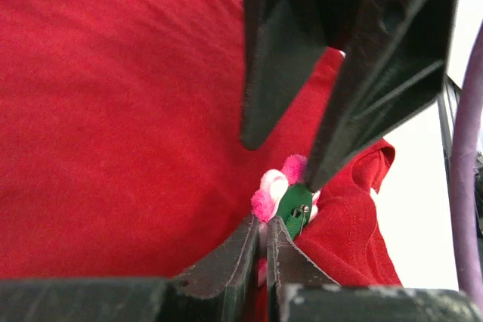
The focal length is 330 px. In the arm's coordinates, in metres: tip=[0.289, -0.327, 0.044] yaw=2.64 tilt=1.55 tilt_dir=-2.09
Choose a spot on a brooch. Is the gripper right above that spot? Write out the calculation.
Brooch: at (287, 198)
Where the gripper would land: (264, 222)
Gap right in the picture: about 0.005 m
Gap up in the picture: about 0.009 m
Picture right, in the arm's axes = (cos(yaw), sin(yaw)) = (cos(2.64), sin(2.64)) = (-0.877, 0.481)
Picture up, in the arm's axes = (-sin(yaw), cos(yaw)) = (-0.481, -0.877)
Move = gap right * picture right + gap up * picture up = 0.005 * (-0.877, 0.481) + 0.009 * (-0.481, -0.877) = (-0.009, -0.005) m
Goal = tip + move = (0.289, -0.327) + (-0.009, -0.005) = (0.280, -0.332) m
Distance to move = sqrt((-0.009)^2 + (-0.005)^2) = 0.010 m
Lined up (within 0.02 m)? 0.010 < 0.02, so yes
